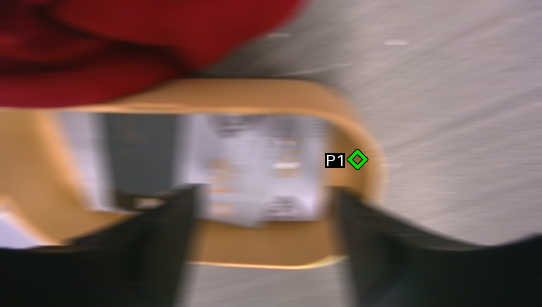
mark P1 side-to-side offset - Right by 4.8 cm
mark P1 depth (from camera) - 14.5 cm
